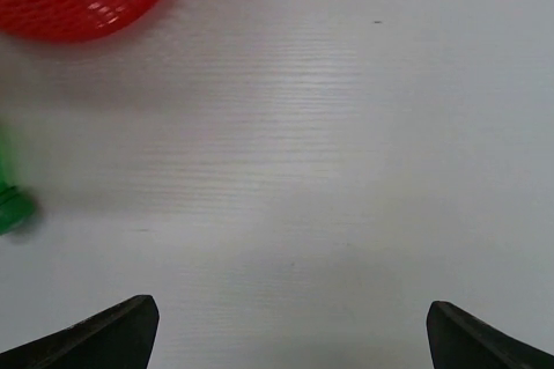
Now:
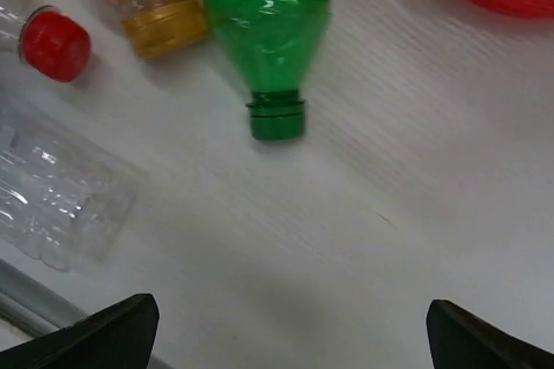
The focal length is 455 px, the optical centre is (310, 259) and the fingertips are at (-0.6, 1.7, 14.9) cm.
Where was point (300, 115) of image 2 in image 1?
[16, 198]
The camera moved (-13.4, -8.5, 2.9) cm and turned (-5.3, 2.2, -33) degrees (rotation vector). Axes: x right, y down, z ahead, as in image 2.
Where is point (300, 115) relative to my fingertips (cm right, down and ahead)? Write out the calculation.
In image 1: (16, 198)
Lens distortion: small
Without the rotation = (16, 198) rotated by (5.3, -2.2, 33) degrees = (79, -11)
Disparity in x = 79 - 300 = -221 px
Pixels from centre = 79 - 310 = -231 px
Depth = (focal length * move right - pixels from centre * move ahead) / disparity = (455 * (-13.4) - (-231) * 2.9) / (-221) = (-6097 - (-669.9)) / (-221) = -5427.1 / (-221) = 24.6 cm
Right of the camera = (x - centre x) * depth / focal length = (300 - 310) * 24.6 / 455 = -0.5 cm
Down from the camera = (y - centre y) * depth / focal length = (115 - 259) * 24.6 / 455 = -7.8 cm
From the fingertips = (right, down, depth) - fingertips = (-0.5, -7.8, 24.6) - (-0.6, 1.7, 14.9) = (0.1, -9.5, 9.7) cm
Would closing now pinch that exact spot? no
